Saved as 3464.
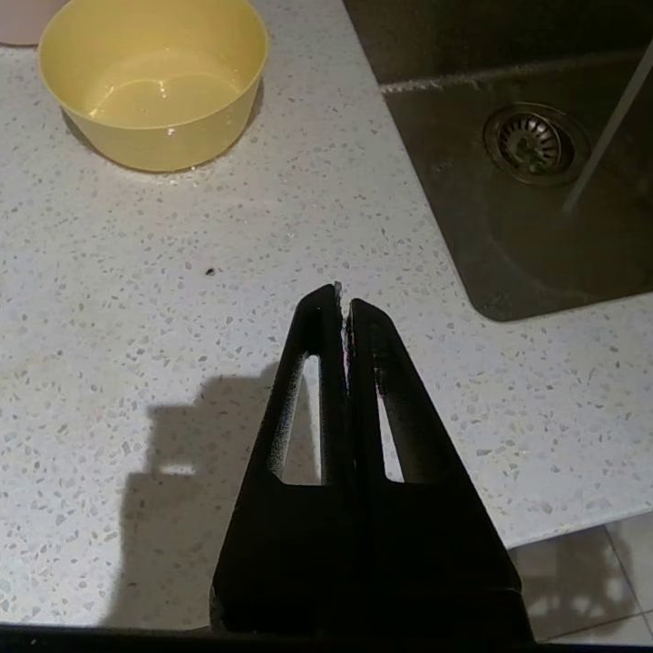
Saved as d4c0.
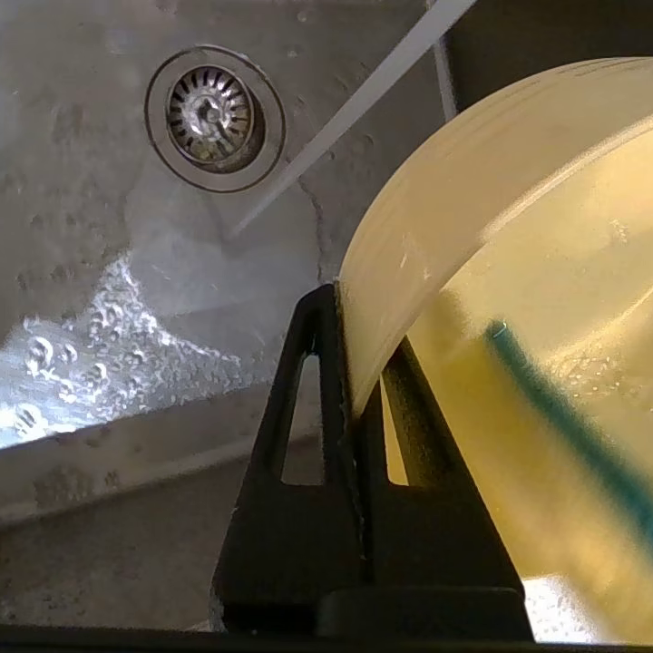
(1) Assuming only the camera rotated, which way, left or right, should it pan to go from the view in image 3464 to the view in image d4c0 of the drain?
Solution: right
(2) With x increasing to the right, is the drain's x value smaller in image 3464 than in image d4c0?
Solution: no
